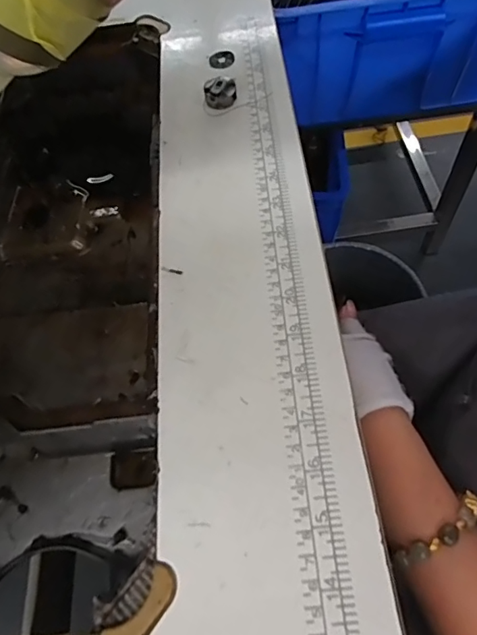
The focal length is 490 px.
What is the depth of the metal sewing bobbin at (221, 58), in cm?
45.0
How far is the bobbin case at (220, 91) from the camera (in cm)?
41.0
